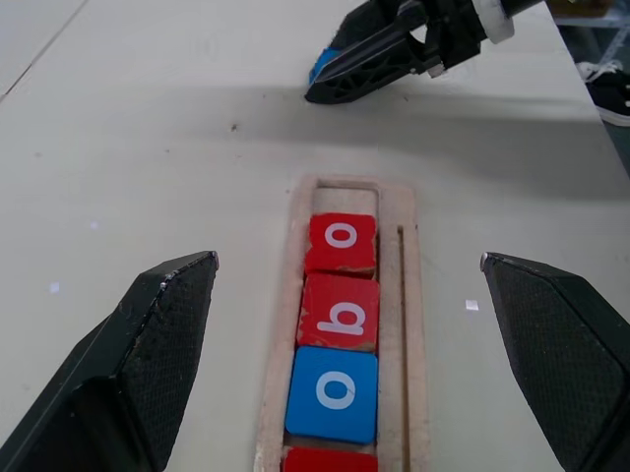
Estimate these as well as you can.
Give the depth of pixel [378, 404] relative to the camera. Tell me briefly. Maybe 5.5 inches.
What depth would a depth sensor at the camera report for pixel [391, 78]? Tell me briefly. 8.9 inches from the camera.
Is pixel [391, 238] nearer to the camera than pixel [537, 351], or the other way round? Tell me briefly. I'd say pixel [537, 351].
